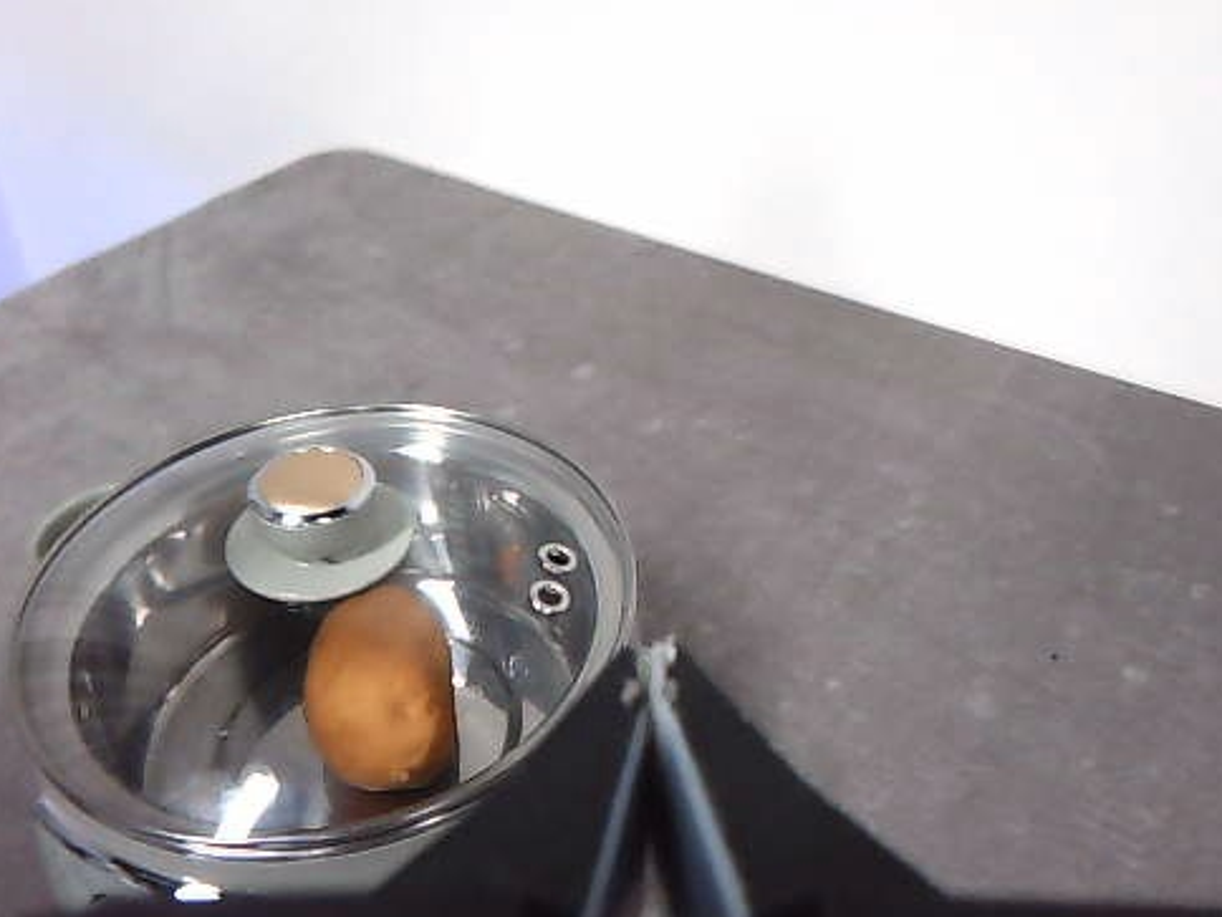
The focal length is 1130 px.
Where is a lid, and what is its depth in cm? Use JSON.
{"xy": [157, 673], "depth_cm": 49.9}
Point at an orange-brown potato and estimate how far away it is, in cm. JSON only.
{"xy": [382, 718], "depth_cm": 45.6}
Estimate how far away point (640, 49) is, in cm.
89.8
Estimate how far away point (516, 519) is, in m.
0.521
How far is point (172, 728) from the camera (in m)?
0.502
